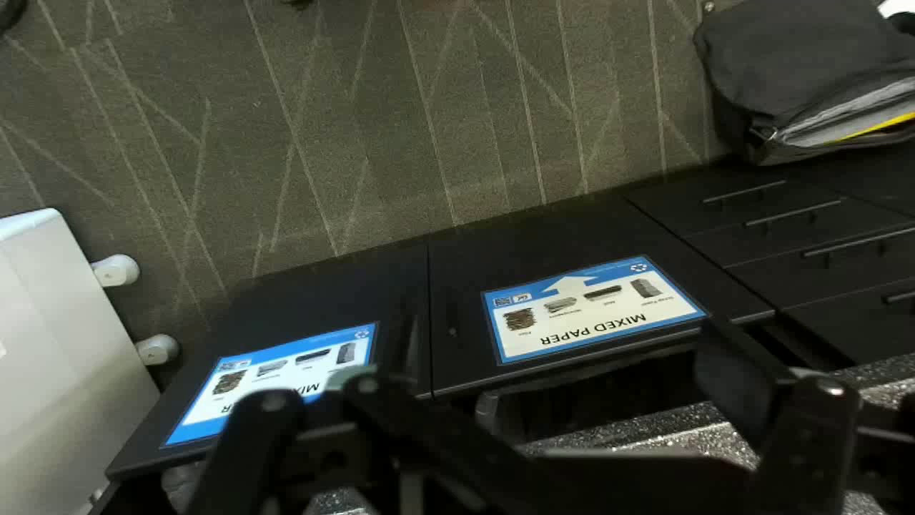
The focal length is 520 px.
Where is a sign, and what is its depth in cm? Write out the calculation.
Location: (615, 299)
Endpoints: (491, 329), (674, 285)
Size in pixels = √((674 − 491)² + (329 − 285)²) = 188 px
Real size ≈ 28.0 cm
Distance = focal length × real size / size in pixels = 520 × 28.0 / 188 = 77.4 cm
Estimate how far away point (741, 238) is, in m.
0.87
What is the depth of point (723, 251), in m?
0.84
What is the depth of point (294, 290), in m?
1.15
